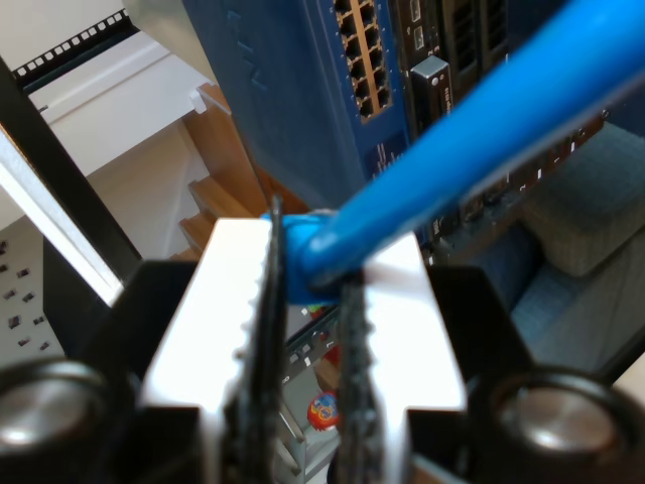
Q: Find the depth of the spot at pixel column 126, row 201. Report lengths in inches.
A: 136.5 inches
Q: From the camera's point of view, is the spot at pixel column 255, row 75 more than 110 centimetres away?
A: no
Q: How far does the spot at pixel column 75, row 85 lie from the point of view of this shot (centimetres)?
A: 282.8 centimetres
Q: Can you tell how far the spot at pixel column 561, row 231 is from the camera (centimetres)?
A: 107.3 centimetres
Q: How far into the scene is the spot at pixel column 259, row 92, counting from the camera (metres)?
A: 0.473 metres
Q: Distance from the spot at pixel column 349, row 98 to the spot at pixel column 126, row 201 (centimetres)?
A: 330.6 centimetres
